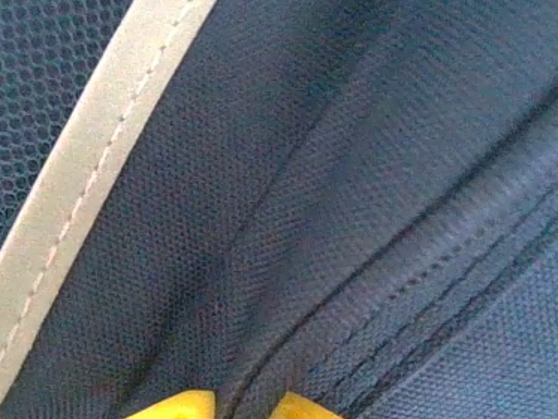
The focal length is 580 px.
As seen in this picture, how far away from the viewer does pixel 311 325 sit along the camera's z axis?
0.292 feet

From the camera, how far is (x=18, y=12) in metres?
0.098

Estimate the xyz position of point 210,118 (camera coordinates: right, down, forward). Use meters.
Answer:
(-0.013, -0.017, 0.110)

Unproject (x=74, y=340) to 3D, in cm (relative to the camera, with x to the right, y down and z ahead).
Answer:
(-4.1, 2.6, 11.1)

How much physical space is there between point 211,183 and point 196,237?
0.035 ft

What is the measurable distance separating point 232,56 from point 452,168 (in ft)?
0.150

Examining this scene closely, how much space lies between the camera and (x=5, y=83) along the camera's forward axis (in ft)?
0.327

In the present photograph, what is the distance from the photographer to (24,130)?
0.102 meters

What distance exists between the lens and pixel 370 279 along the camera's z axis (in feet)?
0.295

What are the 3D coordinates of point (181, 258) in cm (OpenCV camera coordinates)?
(-1.9, 0.9, 11.2)

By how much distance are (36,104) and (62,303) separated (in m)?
0.038

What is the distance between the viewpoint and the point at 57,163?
104mm

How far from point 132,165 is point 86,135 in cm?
1.0

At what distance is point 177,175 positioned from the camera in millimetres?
111

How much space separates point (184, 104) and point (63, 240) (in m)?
0.035

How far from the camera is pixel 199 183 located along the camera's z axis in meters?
0.111

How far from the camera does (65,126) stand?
104 mm
